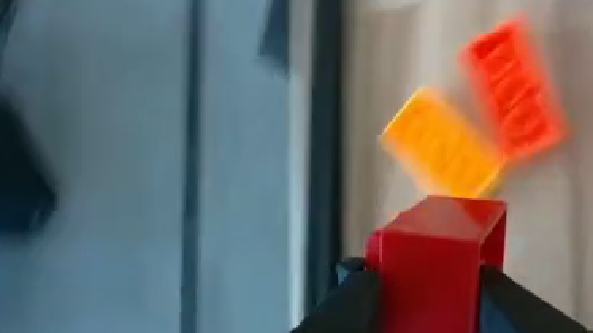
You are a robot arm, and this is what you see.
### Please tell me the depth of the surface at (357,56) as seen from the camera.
32.8 cm, roughly.

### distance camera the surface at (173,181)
177.7 cm.

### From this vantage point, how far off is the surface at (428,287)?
Its depth is about 9.1 cm.

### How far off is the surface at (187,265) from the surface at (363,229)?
I get 147.0 cm.

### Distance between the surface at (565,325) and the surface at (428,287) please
Approximately 2.7 cm.

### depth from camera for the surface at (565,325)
It's roughly 6.9 cm from the lens.

